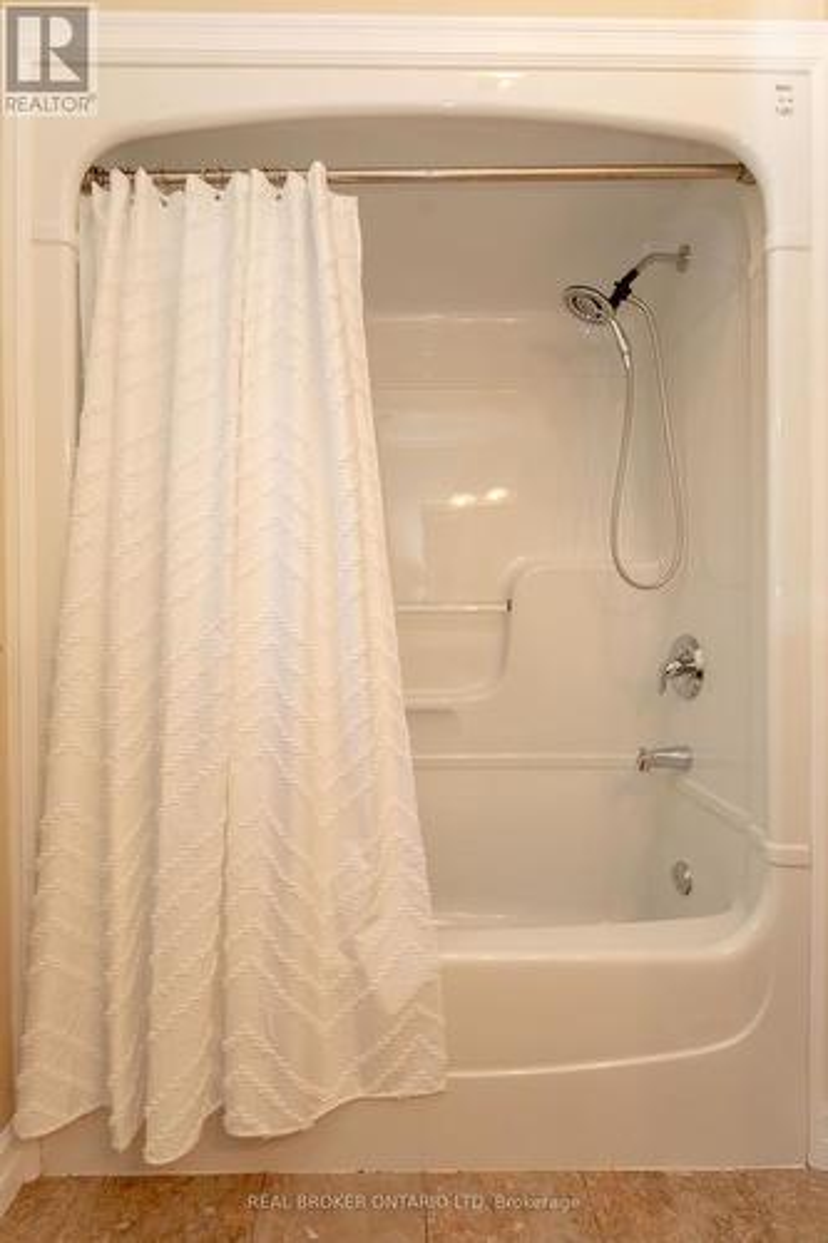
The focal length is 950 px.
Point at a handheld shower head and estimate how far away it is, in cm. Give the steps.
Pixel: (598, 314)
Edges: (570, 287), (630, 366)
Size in pixels = sqrt((630 - 570)^2 + (366 - 287)^2) = 99 px
Physical size: about 24.0 cm
Depth = focal length * physical size / size in pixels = 950 * 24.0 / 99 = 230.3 cm
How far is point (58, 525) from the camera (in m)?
1.629
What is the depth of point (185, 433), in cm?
159.8
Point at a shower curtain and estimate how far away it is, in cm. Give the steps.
Pixel: (225, 697)
Edges: (232, 1129), (239, 175)
Size in pixels = sqrt((239 - 232)^2 + (1129 - 175)^2) = 954 px
Physical size: about 159.2 cm
Depth = focal length * physical size / size in pixels = 950 * 159.2 / 954 = 158.5 cm
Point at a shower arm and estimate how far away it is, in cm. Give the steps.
Pixel: (645, 264)
Edges: (610, 297), (687, 247)
Size in pixels = sqrt((687 - 610)^2 + (297 - 247)^2) = 92 px
Physical size: about 20.9 cm
Depth = focal length * physical size / size in pixels = 950 * 20.9 / 92 = 215.8 cm
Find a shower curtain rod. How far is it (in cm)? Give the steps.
Pixel: (461, 175)
Edges: (83, 180), (749, 170)
Size in pixels = sqrt((749 - 83)^2 + (180 - 170)^2) = 666 px
Physical size: about 118.1 cm
Depth = focal length * physical size / size in pixels = 950 * 118.1 / 666 = 168.5 cm
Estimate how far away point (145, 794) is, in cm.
159.2
